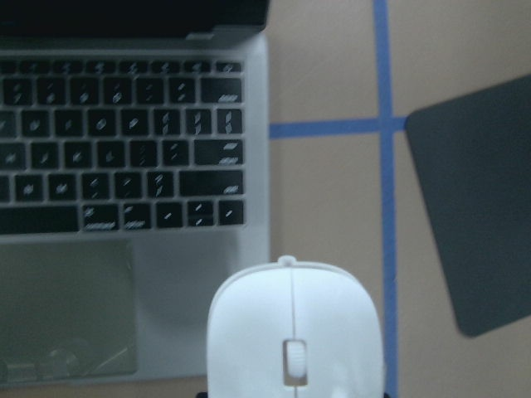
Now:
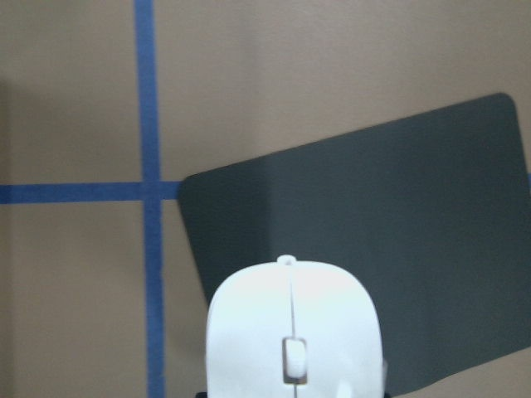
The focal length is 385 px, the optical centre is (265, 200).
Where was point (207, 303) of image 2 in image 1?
[428, 216]
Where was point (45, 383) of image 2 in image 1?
hidden
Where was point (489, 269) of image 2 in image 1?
out of view
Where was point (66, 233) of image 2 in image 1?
[321, 161]
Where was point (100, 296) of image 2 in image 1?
[347, 212]
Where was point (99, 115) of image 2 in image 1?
[346, 65]
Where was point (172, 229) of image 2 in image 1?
[401, 156]
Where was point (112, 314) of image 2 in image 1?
[355, 227]
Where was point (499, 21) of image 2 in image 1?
out of view
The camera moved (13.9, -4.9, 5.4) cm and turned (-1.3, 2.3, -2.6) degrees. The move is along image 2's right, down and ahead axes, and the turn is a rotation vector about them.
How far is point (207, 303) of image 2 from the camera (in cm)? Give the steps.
Match in image 1: (428, 216)
Lens distortion: small
With the camera's turn undone = (428, 216) rotated by (1.3, -2.3, 2.6) degrees = (409, 214)
Disparity in x = 409 − 207 = 202 px
Pixels from centre = 409 − 265 = 144 px
Depth = (focal length × move right − pixels from centre × move ahead) / disparity = (385 × 13.9 − 144 × 5.4) / 202 = (5351.5 − 777.6) / 202 = 4573.9 / 202 = 22.6 cm
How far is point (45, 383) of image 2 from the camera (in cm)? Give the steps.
Match in image 1: hidden, so can't triangulate
Depth by eye ≈ 21.7 cm
